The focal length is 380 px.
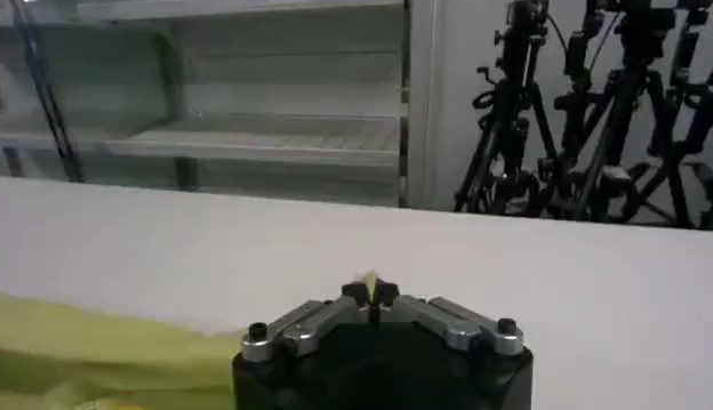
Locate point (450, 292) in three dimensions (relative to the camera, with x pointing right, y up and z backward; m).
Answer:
(0.081, -0.075, -0.321)

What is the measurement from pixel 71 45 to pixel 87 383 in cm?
126.0

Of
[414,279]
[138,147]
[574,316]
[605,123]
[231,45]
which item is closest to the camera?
[574,316]

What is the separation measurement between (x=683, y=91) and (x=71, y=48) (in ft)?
5.574

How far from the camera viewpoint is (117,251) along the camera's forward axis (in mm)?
405

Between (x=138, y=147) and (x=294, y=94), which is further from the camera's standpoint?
(x=294, y=94)

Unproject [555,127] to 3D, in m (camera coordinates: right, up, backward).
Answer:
(0.622, 0.242, -1.170)

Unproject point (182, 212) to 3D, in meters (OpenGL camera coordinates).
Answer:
(-0.227, -0.011, -0.493)

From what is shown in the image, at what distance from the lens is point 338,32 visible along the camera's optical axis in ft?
3.927

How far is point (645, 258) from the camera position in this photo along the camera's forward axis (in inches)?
14.13

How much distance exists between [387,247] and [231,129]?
944 millimetres

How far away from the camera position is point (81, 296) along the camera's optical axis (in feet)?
1.099

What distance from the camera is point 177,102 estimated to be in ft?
4.642

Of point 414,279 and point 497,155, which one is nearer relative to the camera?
point 414,279

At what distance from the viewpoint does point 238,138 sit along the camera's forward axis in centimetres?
108.6

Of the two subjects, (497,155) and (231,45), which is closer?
(497,155)

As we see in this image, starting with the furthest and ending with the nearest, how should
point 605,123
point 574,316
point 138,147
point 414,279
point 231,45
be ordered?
point 231,45 > point 138,147 > point 605,123 > point 414,279 > point 574,316

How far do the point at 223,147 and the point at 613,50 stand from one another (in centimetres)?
118.6

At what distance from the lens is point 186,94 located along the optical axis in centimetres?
142.0

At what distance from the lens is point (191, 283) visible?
13.62 inches

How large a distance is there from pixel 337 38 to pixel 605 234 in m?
1.033

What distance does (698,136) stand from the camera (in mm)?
983

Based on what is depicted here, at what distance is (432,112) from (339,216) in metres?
0.982
